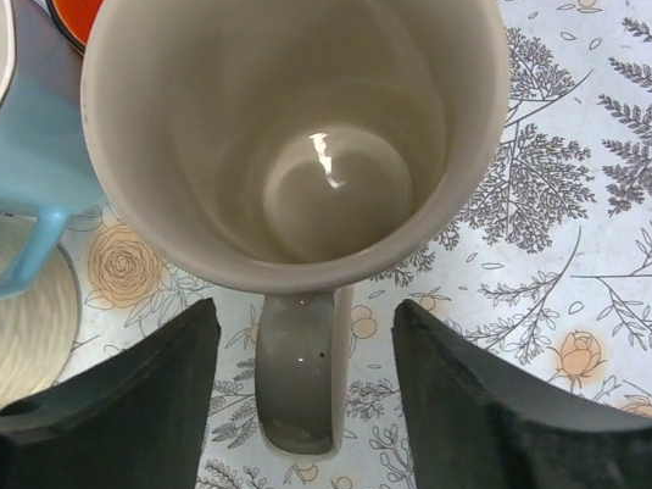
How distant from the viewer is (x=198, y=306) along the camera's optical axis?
0.134 meters

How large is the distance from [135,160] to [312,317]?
5.5 centimetres

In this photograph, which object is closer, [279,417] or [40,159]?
[279,417]

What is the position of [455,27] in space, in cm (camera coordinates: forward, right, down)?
(11.3, 2.7, -4.6)

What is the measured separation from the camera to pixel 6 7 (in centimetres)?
15.1

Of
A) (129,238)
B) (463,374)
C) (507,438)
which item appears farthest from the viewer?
(129,238)

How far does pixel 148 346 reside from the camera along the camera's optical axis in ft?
0.347

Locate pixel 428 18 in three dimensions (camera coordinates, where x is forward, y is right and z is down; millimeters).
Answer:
(119, 23, -51)

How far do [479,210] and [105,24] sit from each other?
175mm

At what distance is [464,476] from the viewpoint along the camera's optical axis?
0.082m

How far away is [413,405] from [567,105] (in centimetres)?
17.9

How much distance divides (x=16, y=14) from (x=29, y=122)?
0.105ft

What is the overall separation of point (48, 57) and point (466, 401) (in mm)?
164

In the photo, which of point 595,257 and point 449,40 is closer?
point 449,40

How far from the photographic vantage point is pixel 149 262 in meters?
0.256

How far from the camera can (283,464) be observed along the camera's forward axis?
23.7cm

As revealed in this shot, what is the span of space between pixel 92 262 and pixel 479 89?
21.6 centimetres

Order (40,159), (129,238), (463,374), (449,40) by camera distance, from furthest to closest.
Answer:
(129,238)
(40,159)
(449,40)
(463,374)

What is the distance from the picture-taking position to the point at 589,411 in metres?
0.074

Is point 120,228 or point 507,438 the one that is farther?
point 120,228

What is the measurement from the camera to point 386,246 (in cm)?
10.4

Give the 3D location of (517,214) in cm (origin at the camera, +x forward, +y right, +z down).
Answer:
(23.8, 8.5, -1.4)

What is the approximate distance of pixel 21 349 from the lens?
217 mm
